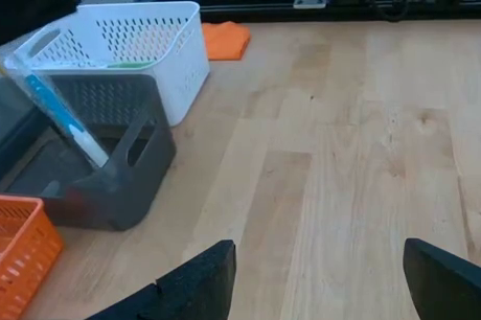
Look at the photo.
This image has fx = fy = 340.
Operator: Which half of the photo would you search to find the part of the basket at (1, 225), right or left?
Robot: Left.
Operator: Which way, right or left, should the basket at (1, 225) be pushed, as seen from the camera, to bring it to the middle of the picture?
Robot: Right.
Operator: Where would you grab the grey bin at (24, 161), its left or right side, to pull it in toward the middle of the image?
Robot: Right.
